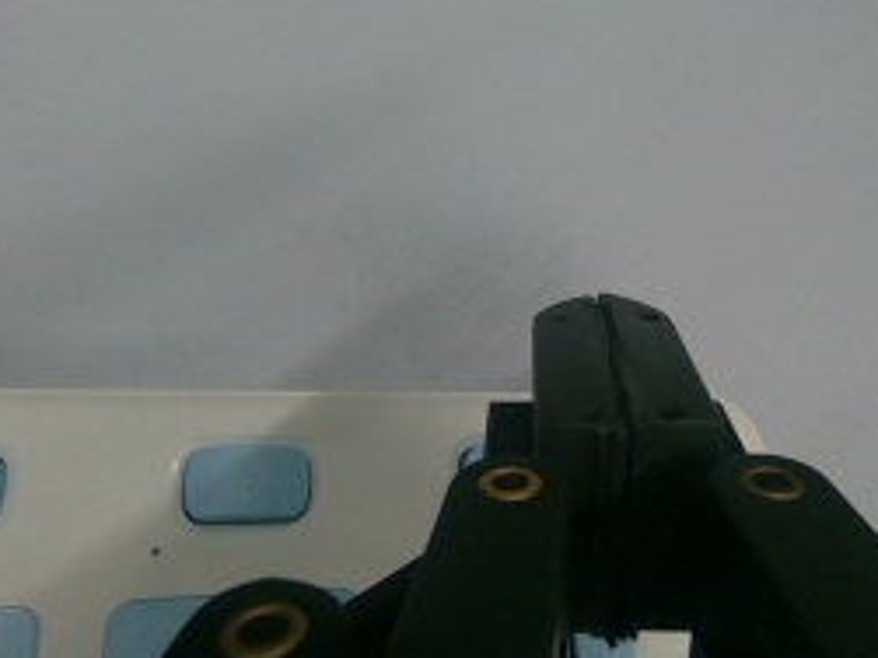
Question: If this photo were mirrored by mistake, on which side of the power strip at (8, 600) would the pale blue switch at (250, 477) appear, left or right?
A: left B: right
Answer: A

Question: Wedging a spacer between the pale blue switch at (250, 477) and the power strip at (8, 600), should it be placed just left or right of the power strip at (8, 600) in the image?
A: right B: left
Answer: A

